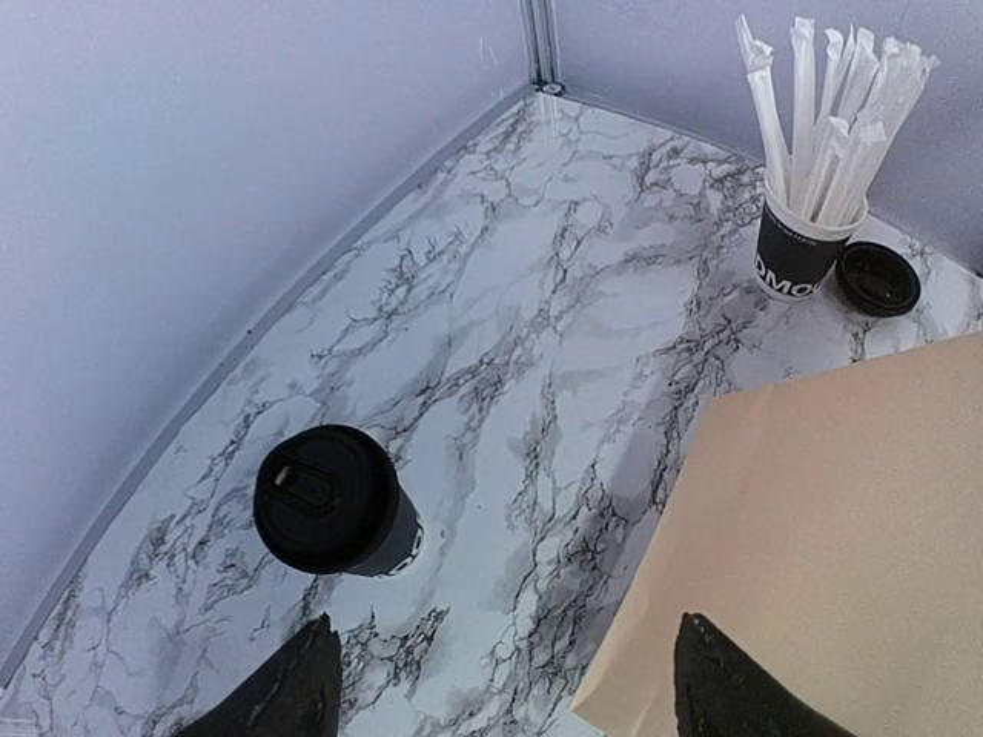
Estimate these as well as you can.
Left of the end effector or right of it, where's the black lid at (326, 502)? left
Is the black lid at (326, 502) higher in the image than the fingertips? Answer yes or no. yes
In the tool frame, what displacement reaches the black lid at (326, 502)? left by 96mm / down by 84mm / forward by 150mm
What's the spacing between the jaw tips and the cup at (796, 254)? 383mm
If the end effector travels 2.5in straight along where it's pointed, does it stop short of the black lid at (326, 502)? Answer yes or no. yes
